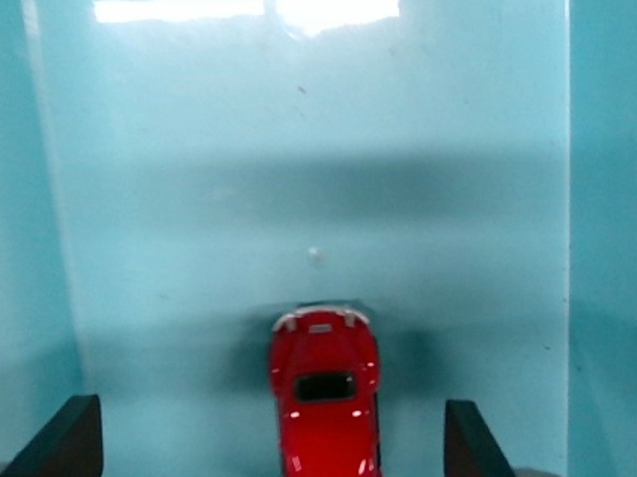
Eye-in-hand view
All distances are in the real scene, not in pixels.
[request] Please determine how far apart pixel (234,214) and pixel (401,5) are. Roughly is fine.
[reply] roughly 11 centimeters
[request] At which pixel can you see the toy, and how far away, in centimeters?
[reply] (326,443), 23 centimeters
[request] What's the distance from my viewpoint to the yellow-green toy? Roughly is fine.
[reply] No yellow-green toy in view, so I can't say.
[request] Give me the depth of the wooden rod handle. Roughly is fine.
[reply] I can't see the wooden rod handle here.
